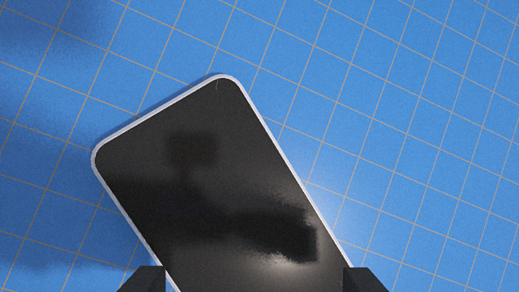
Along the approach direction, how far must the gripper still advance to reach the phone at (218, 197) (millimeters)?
22 millimeters
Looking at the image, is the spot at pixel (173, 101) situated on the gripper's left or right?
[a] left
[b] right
a
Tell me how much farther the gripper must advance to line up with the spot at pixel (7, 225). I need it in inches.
0.5 inches
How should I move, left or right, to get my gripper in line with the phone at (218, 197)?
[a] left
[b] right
a
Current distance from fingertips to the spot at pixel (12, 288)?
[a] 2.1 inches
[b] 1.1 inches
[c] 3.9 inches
c
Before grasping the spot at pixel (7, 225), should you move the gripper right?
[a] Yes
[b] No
b
